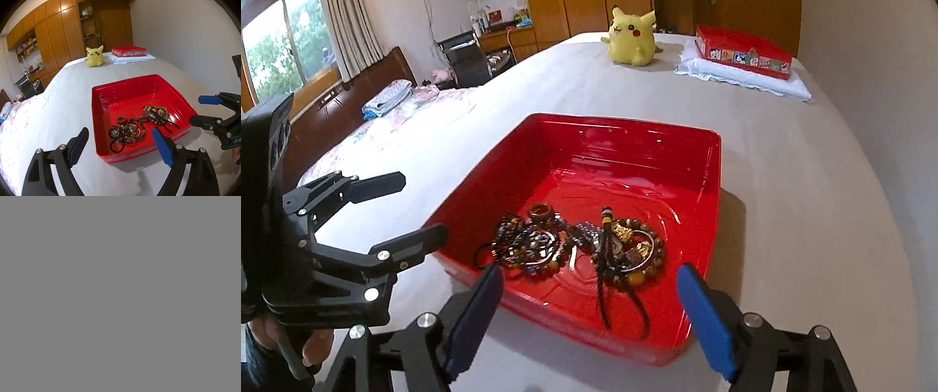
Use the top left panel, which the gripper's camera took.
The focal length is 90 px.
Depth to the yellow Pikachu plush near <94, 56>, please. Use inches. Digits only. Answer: 22.2
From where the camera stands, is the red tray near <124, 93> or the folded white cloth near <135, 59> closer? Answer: red tray
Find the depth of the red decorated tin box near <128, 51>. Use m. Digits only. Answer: 0.641
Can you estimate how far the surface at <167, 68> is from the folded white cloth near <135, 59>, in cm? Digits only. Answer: 24.7
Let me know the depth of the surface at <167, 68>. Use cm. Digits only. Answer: 53.7
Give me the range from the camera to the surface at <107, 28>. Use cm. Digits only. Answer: 191.1
